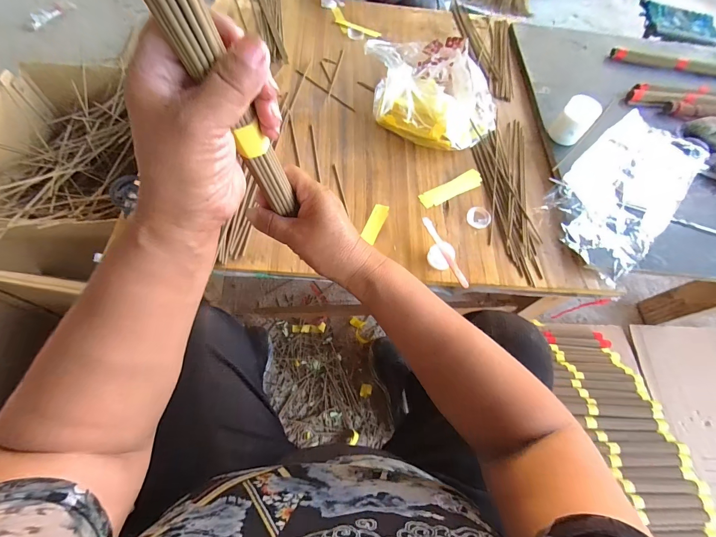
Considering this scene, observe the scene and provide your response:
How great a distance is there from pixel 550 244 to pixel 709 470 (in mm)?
801

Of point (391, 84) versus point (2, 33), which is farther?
point (2, 33)

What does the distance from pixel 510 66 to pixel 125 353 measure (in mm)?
886

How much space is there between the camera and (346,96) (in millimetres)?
631

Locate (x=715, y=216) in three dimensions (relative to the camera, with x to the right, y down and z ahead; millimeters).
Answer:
(646, -93, 574)

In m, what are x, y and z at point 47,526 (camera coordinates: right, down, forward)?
(-0.159, 0.132, 0.163)

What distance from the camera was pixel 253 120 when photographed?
196 millimetres

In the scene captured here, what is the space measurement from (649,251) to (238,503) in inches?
25.58

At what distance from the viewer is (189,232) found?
187mm

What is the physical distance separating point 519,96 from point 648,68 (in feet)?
1.242

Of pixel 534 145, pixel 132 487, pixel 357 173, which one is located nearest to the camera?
pixel 132 487

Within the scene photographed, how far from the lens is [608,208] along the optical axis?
20.37 inches

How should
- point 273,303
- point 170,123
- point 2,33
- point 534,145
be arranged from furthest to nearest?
point 2,33
point 273,303
point 534,145
point 170,123

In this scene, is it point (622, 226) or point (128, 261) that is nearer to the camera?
point (128, 261)

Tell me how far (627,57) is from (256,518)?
1.121 meters

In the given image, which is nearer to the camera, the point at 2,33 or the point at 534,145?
the point at 534,145

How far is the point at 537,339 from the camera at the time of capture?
0.412 m

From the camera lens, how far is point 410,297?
25.8cm

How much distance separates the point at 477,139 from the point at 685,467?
0.759 metres

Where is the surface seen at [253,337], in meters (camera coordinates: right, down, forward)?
(-0.254, 0.167, 0.773)

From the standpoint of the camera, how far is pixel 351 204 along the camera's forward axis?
0.520 m

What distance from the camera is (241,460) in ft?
1.240

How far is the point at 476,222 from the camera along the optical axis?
0.525 metres
